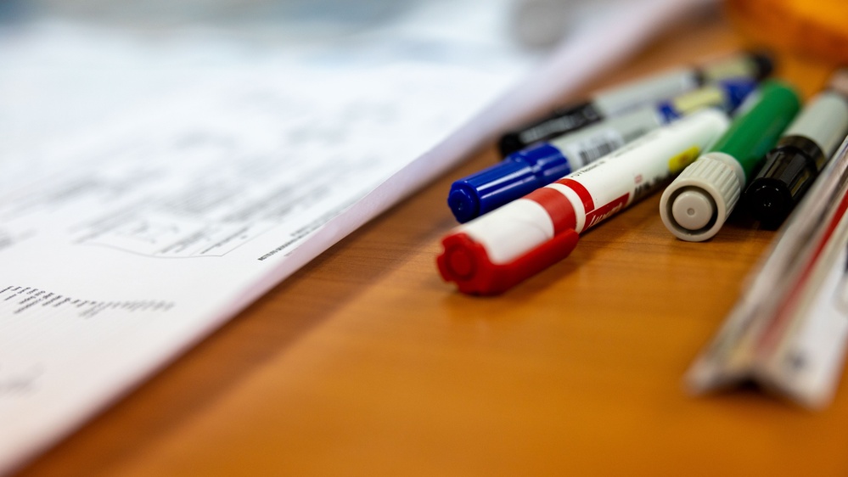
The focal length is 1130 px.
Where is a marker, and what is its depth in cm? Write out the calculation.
Pixel: (580, 149)
Endpoints: (447, 203), (753, 81)
Apparent size = √((753 - 447)² + (203 - 81)²) = 329 px
True size ≈ 12.4 cm
Distance = focal length × true size / apparent size = 1130 × 12.4 / 329 = 42.6 cm
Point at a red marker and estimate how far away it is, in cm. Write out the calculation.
Pixel: (570, 209)
Endpoints: (447, 280), (725, 117)
Apparent size = √((725 - 447)² + (280 - 117)²) = 322 px
True size ≈ 10.7 cm
Distance = focal length × true size / apparent size = 1130 × 10.7 / 322 = 37.5 cm
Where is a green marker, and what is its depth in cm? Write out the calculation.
Pixel: (727, 165)
Endpoints: (673, 233), (790, 87)
Apparent size = √((790 - 673)² + (233 - 87)²) = 187 px
True size ≈ 6.4 cm
Distance = focal length × true size / apparent size = 1130 × 6.4 / 187 = 38.7 cm
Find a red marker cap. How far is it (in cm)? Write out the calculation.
Pixel: (491, 274)
Endpoints: (440, 271), (570, 252)
Apparent size = √((570 - 440)² + (271 - 252)²) = 131 px
True size ≈ 4.2 cm
Distance = focal length × true size / apparent size = 1130 × 4.2 / 131 = 36.2 cm
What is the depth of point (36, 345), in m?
0.355
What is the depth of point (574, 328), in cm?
34.8
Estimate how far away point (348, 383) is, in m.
0.337
